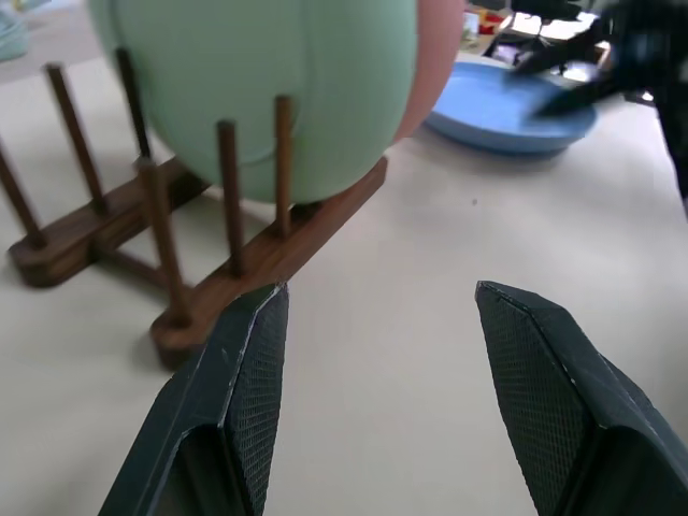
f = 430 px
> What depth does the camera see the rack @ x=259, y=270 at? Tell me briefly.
Somewhere near 22.6 cm.
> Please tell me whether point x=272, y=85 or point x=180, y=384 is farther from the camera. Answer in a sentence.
Point x=272, y=85 sits farther back.
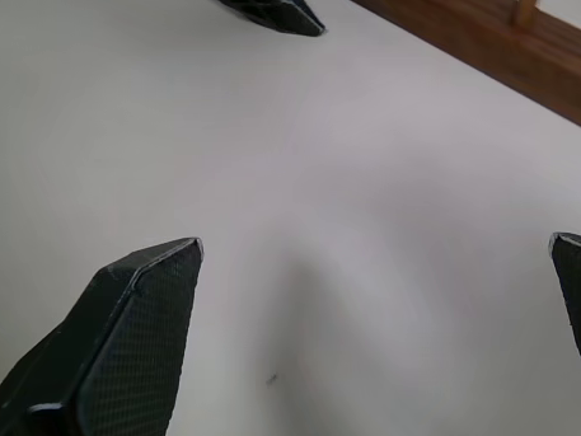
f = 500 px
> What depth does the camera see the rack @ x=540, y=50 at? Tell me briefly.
Somewhere near 17.2 cm.
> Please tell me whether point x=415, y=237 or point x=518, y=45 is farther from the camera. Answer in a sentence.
Point x=518, y=45 sits farther back.
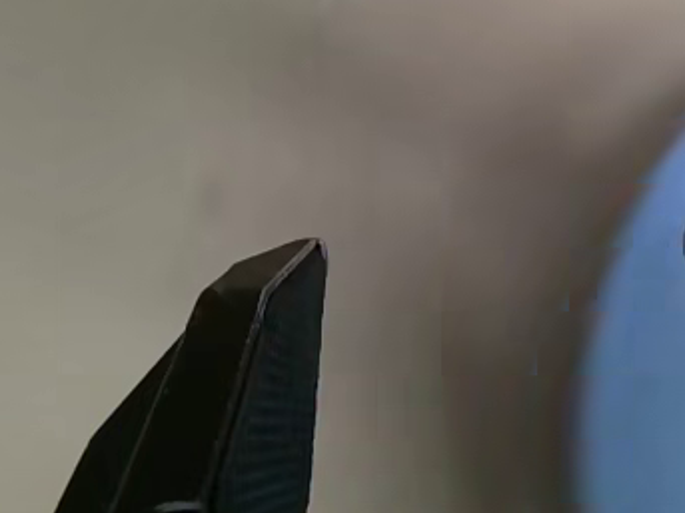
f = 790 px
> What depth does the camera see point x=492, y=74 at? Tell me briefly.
Somewhere near 17.9 cm.
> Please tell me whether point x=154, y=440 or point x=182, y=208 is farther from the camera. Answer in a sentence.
Point x=182, y=208 sits farther back.
